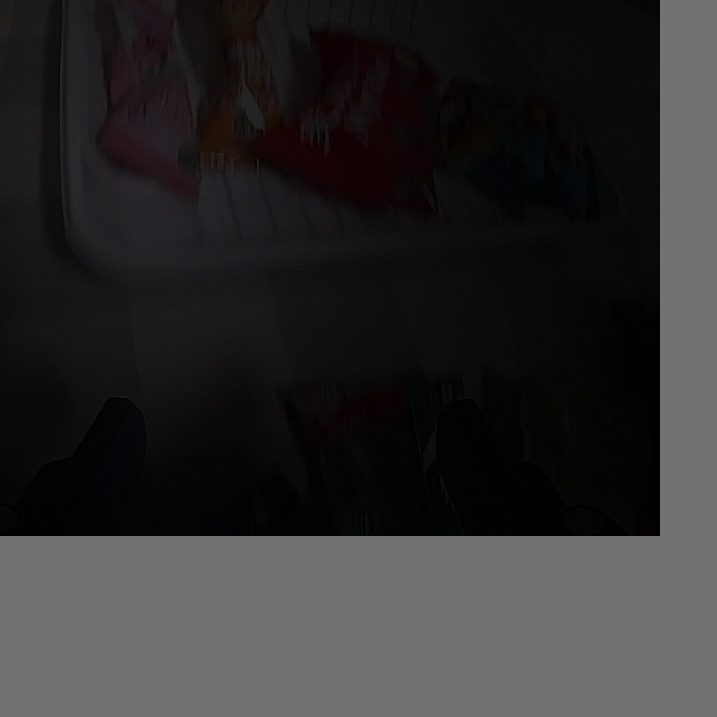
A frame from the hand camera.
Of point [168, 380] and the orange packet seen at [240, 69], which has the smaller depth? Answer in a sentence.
That's point [168, 380].

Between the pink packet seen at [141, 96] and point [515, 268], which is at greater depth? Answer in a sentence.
Point [515, 268] is deeper.

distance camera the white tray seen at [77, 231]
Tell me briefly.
Somewhere near 0.185m.

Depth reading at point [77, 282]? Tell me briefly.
Close to 0.199m.

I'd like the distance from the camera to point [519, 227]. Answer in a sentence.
Point [519, 227] sits about 0.264m away.

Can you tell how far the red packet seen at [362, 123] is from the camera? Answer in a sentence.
I'd say 0.246m.

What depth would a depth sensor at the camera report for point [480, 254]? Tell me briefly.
Estimated at 0.272m.

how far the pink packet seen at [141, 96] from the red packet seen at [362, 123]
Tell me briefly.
Best guess: 0.100m.

